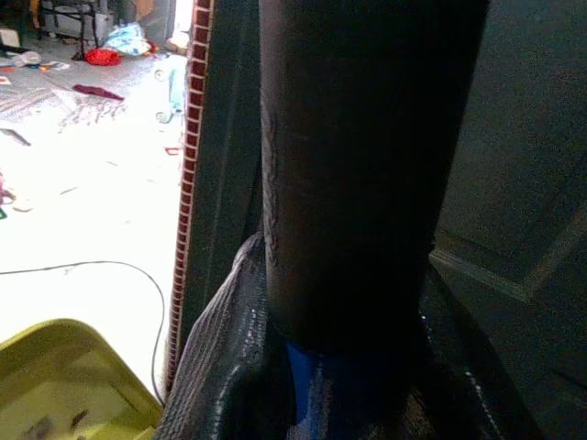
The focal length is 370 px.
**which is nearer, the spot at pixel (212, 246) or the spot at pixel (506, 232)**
the spot at pixel (506, 232)

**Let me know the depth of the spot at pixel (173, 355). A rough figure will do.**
740 millimeters

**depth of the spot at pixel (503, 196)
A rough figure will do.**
391 millimeters

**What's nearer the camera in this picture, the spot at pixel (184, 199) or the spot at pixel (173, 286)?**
the spot at pixel (184, 199)

